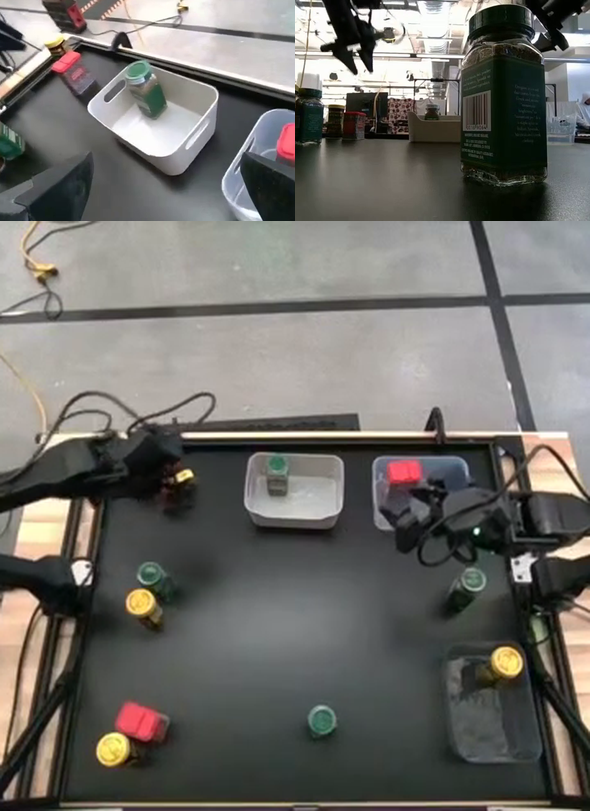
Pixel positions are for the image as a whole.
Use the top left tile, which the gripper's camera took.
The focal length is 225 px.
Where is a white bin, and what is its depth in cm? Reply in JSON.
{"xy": [200, 134], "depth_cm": 33.3}
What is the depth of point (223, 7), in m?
2.379
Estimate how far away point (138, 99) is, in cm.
41.0
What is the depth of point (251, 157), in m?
0.097
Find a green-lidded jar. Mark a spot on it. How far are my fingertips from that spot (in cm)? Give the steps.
Where the fingertips would meet: at (169, 161), depth ~ 10.9 cm
Green-lidded jar: at (144, 90), depth ~ 37.6 cm
Ahead = object depth - fingertip depth = 37.6 - 10.9 = 26.7 cm
Right of the fingertips ~ -1.7 cm
Down from the fingertips ~ -7.3 cm
Straight-line distance = sqrt(ahead**2 + right**2 + down**2) = sqrt(26.7**2 + (-1.7)**2 + (-7.3)**2) = 27.7 cm
